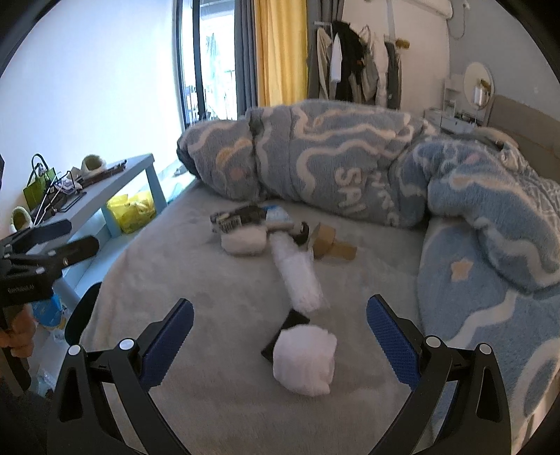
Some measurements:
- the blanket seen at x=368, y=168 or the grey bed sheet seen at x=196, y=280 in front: the grey bed sheet
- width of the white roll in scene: 3 cm
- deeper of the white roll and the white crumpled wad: the white roll
